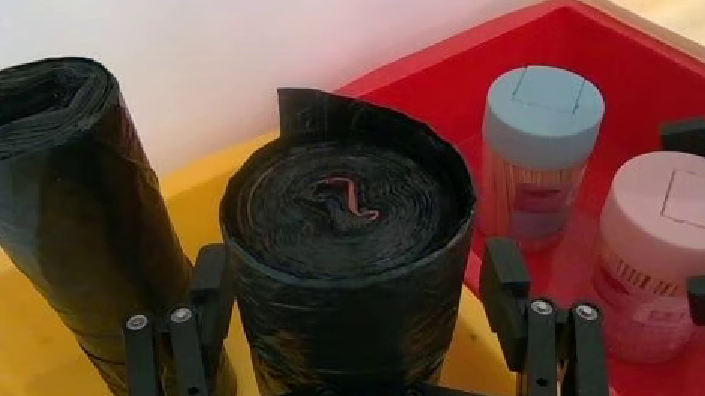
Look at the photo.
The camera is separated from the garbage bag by 11 centimetres.
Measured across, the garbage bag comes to 4 centimetres.
